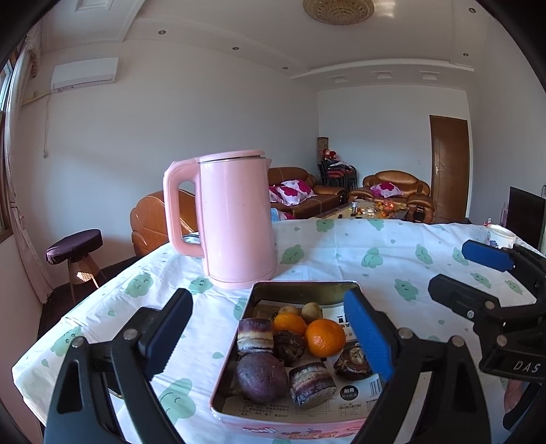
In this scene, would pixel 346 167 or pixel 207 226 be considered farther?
pixel 346 167

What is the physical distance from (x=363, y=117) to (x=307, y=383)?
15.654 ft

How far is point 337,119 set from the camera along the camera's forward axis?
13.111 feet

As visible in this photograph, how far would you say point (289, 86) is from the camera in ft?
11.13

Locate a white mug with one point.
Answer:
[500,234]

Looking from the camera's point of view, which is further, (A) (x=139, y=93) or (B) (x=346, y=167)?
(B) (x=346, y=167)

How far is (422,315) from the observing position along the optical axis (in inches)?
9.02

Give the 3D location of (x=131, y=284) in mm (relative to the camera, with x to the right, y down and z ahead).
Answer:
(-244, 91, 311)

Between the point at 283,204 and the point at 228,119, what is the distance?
148.7 cm

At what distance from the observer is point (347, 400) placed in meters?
0.14

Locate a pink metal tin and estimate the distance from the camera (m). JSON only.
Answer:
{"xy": [300, 289], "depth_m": 0.285}

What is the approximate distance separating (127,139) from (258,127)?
2.04m

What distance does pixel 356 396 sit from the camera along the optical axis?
144mm

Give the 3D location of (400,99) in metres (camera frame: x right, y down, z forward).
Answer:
(2.712, -2.730, 2.941)

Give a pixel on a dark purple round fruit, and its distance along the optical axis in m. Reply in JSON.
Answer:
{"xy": [261, 373], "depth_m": 0.145}

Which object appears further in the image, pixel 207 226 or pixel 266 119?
pixel 266 119

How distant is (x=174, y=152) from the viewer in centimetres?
219.4

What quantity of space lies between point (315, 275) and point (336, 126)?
4.68 m

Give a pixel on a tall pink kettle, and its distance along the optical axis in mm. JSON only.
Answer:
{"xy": [235, 219], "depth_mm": 328}

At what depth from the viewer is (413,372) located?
4.9 cm

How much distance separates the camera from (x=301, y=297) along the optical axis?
29.0 cm

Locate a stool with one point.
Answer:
(75, 246)
